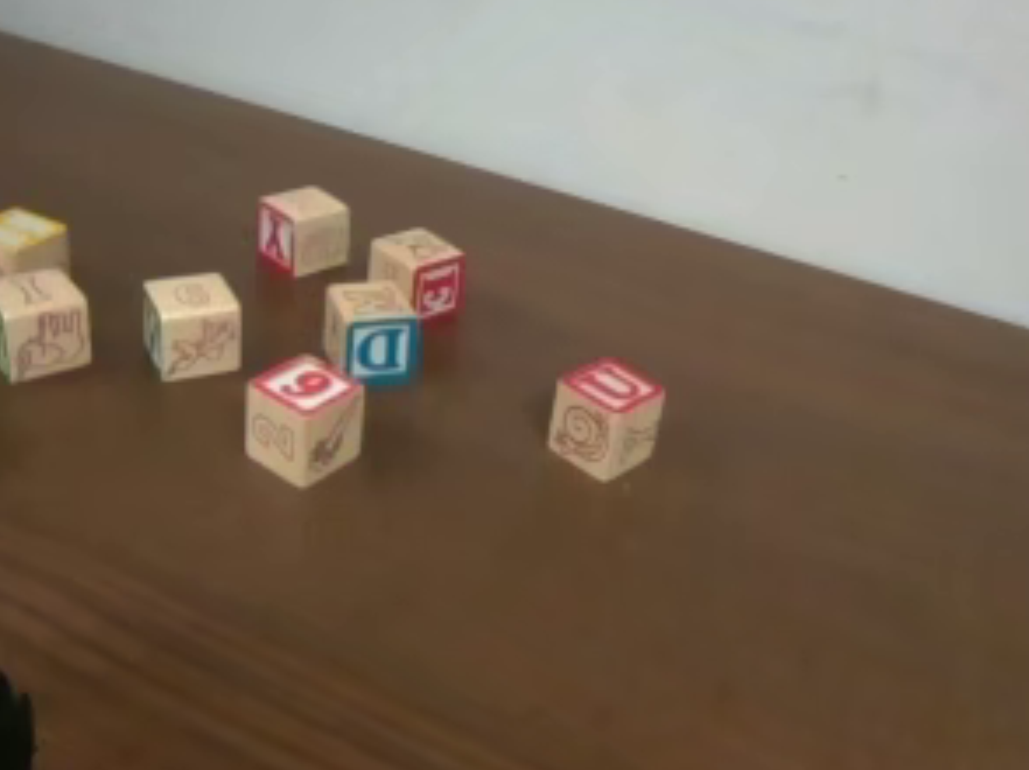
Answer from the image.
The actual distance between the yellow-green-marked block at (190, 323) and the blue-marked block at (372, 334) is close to 69 mm.
